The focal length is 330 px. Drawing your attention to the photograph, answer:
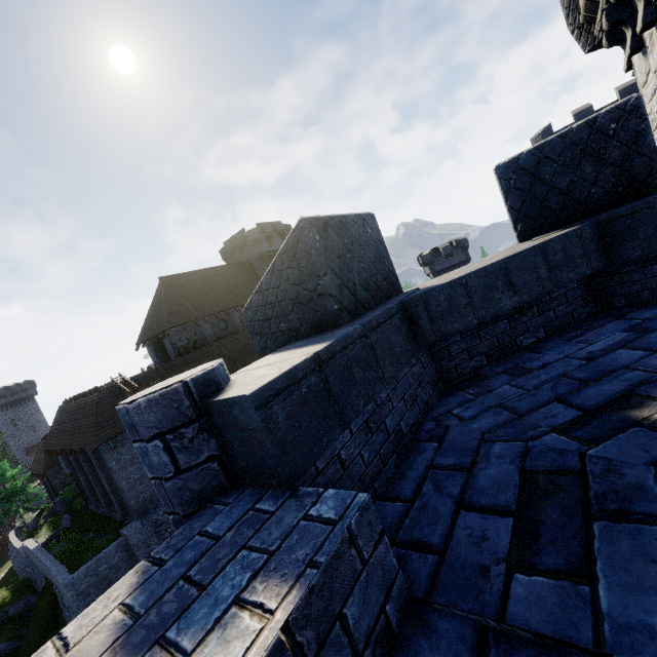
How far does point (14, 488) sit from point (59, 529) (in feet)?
24.5

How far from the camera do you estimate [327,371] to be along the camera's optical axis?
2068 millimetres

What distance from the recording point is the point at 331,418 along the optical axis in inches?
78.1

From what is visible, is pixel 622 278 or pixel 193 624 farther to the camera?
pixel 622 278

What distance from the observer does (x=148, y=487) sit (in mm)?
23328

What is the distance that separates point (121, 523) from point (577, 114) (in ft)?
159

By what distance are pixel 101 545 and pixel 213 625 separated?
27.8 meters

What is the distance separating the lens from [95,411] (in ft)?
75.7

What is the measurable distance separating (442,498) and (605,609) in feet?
2.73

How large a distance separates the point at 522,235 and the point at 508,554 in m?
3.73

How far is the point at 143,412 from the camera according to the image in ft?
5.93

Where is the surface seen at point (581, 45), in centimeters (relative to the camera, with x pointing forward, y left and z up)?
(652, -502, 561)

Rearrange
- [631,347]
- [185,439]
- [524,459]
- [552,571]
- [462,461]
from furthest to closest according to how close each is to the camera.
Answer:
[631,347]
[462,461]
[524,459]
[185,439]
[552,571]

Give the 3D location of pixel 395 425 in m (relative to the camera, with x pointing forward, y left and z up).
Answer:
(2.52, -0.52, -0.75)

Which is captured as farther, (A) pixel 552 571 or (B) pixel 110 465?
(B) pixel 110 465

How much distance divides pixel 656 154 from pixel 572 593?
4.13m

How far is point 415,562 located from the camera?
157 cm

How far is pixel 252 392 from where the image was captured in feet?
5.30

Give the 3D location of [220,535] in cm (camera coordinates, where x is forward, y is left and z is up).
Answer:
(152, 50, -96)

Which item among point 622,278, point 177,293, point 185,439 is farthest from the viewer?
point 177,293

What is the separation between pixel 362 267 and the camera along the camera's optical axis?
3.26m

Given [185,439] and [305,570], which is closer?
[305,570]

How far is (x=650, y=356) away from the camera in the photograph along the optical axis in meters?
2.49
